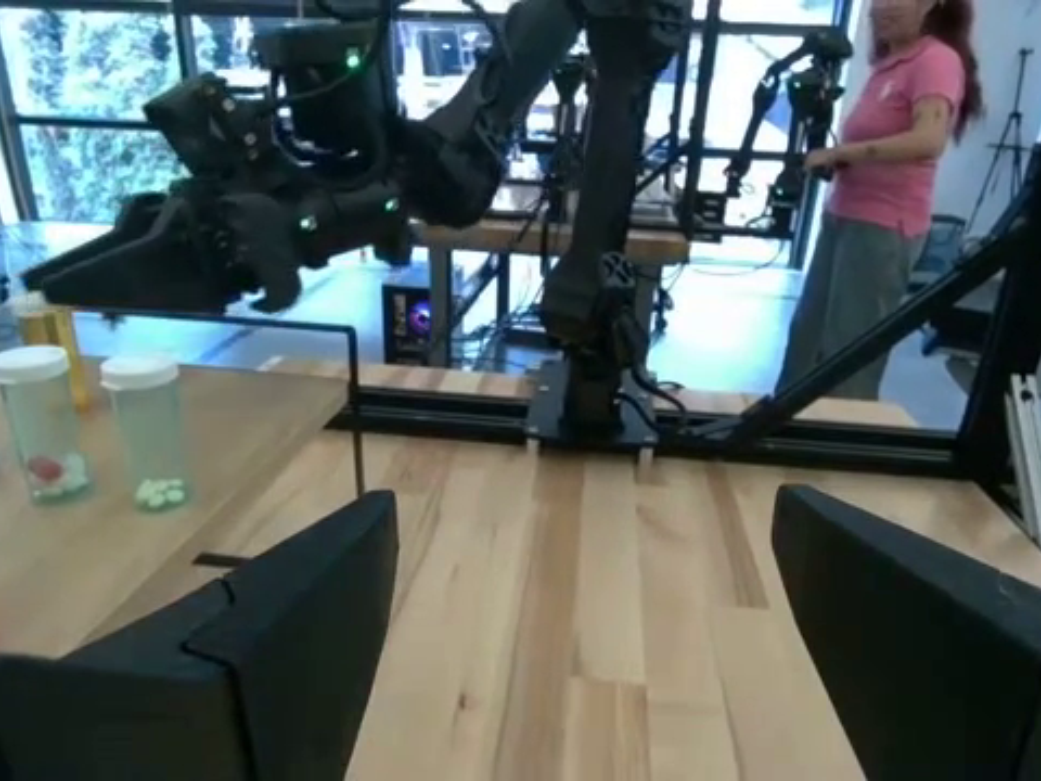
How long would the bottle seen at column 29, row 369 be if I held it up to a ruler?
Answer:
It comes to about 6.4 cm.
